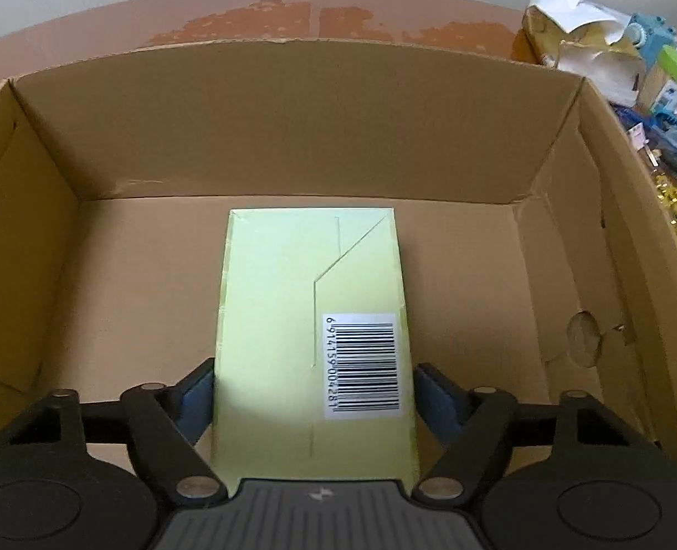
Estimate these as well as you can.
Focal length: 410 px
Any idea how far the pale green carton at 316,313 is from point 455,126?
approx. 0.117 m
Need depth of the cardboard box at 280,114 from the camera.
approx. 0.179 m
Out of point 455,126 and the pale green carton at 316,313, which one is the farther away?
point 455,126
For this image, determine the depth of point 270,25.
approx. 0.336 m
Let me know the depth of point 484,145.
approx. 0.197 m
